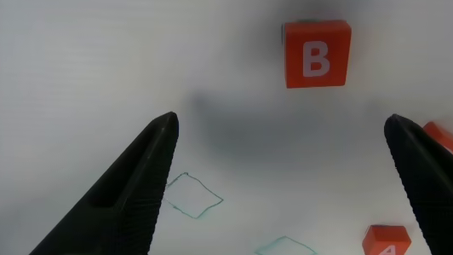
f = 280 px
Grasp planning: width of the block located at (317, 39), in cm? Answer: Around 3 centimeters.
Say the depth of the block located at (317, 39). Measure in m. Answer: Around 0.12 meters.
